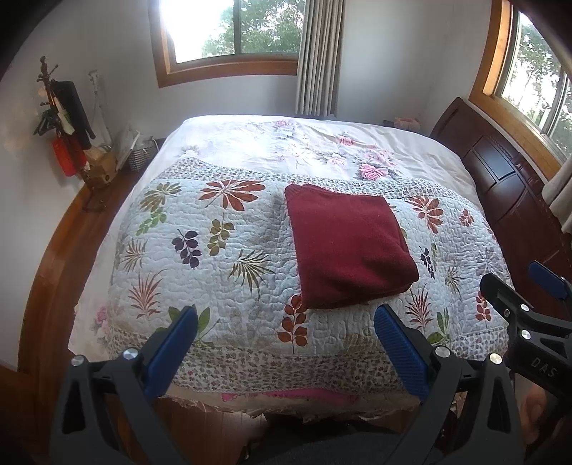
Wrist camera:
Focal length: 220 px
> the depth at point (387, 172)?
~95.5 centimetres
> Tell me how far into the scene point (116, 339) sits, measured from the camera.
~37.1 centimetres
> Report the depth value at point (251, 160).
~102.8 centimetres
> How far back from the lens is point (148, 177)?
~95.9 centimetres
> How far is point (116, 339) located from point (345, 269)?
~54.9 centimetres
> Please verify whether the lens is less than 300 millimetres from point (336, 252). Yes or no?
no
